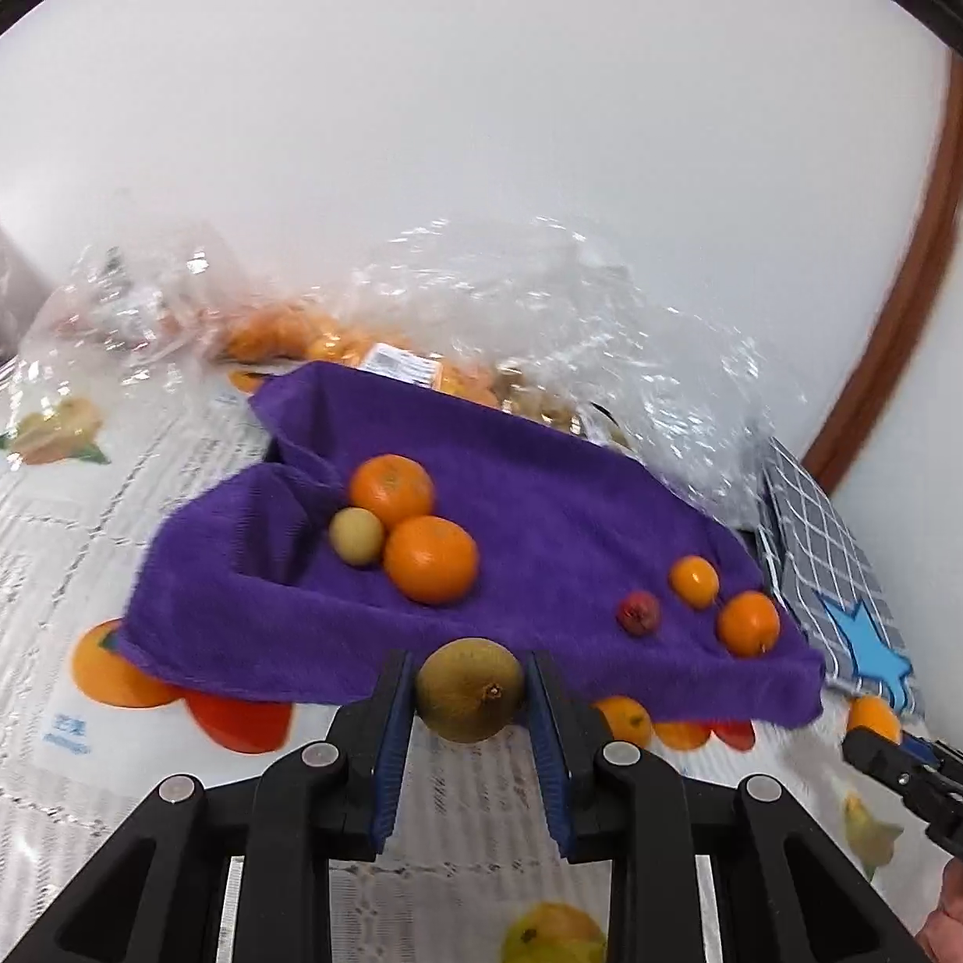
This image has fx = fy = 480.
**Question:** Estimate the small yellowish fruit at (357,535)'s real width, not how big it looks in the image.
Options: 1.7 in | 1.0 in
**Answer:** 1.0 in

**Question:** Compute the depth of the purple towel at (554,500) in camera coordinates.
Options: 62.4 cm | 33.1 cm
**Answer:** 33.1 cm

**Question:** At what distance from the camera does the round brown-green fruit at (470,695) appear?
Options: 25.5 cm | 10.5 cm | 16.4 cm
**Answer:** 10.5 cm

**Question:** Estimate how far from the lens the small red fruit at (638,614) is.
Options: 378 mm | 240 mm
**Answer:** 240 mm

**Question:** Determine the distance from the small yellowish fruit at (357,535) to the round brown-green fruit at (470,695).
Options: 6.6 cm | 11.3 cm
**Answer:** 11.3 cm

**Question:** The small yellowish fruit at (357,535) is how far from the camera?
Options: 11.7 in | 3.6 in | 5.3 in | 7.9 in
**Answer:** 7.9 in

